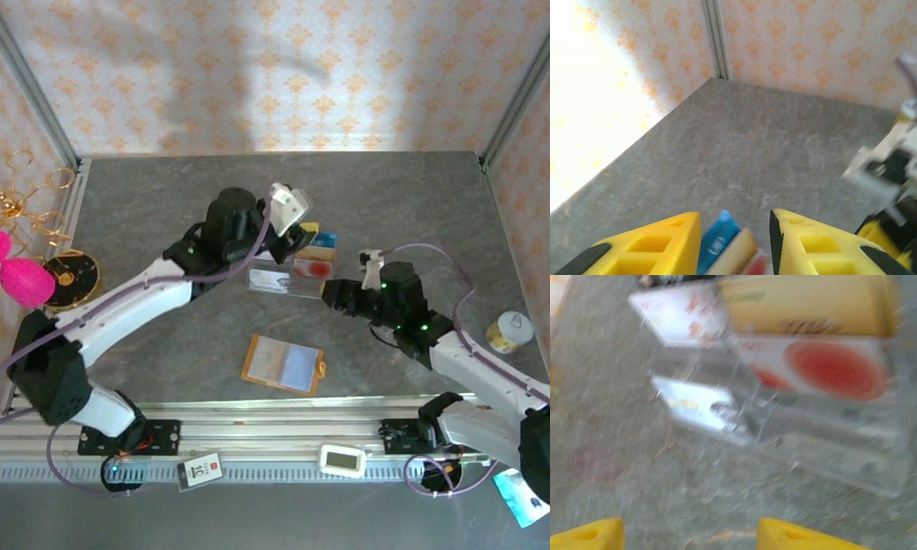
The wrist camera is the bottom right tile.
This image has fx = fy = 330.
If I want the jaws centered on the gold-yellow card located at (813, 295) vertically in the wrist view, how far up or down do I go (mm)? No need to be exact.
up by 54
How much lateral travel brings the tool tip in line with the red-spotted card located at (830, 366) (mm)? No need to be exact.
right by 72
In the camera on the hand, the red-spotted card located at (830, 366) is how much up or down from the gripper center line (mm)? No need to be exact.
up by 18
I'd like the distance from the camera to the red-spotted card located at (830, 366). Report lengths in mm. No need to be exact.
169
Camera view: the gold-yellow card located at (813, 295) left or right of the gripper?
right
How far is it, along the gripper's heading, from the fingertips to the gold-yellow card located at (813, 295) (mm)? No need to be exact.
93
